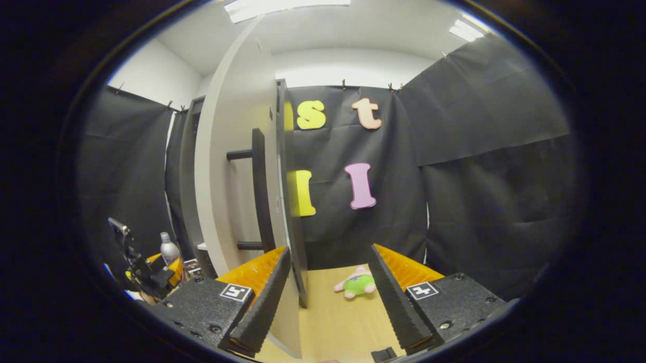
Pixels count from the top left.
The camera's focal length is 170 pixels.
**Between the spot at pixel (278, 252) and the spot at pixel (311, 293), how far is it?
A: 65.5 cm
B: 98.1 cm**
A

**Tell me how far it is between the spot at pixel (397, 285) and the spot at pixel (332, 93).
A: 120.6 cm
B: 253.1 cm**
A

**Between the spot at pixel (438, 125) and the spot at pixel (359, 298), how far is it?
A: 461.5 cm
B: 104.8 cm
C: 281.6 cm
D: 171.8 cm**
B

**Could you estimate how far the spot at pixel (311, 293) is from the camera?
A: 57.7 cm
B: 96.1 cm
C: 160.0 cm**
A

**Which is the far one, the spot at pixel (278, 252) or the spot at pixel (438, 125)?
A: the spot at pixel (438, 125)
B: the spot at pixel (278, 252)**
A

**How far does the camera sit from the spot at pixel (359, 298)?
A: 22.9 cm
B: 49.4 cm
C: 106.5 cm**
B

